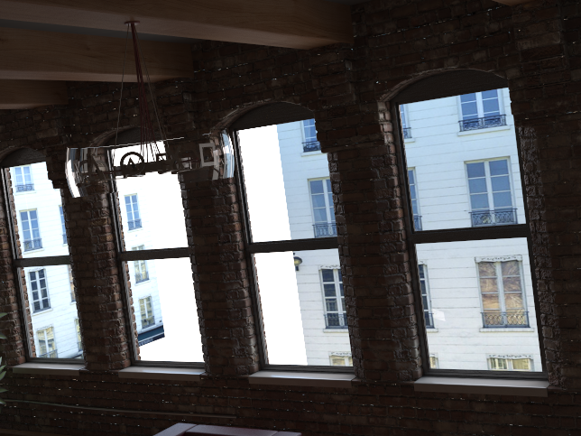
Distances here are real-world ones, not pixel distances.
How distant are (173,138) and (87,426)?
486 cm

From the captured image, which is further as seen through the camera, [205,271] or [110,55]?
[205,271]

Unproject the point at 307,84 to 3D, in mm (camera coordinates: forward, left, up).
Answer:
(5819, -123, 977)

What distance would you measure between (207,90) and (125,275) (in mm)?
2028

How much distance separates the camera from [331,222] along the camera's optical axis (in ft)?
20.1

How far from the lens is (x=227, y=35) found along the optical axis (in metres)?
4.62

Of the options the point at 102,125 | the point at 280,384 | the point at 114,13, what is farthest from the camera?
the point at 102,125

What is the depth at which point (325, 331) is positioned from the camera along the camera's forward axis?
6264mm

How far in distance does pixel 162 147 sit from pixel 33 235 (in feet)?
16.1

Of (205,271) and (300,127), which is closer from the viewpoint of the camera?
(300,127)

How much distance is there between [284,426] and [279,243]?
145 cm

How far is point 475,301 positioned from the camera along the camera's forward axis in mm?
5548

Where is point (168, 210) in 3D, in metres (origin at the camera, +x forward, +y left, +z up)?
(7.03, 1.06, 0.06)

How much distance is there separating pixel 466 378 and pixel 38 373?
4373 mm

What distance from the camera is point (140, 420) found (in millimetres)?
7256

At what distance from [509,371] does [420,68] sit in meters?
2.16

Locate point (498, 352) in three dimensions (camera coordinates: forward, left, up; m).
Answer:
(5.51, -1.44, -0.93)

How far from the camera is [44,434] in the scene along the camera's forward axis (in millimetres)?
7988

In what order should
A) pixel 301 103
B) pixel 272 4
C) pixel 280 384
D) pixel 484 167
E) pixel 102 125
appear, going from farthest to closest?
1. pixel 102 125
2. pixel 280 384
3. pixel 301 103
4. pixel 484 167
5. pixel 272 4

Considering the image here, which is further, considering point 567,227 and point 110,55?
point 110,55

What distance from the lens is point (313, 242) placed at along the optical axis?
621cm

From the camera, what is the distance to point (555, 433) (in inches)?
204

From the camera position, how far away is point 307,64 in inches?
228
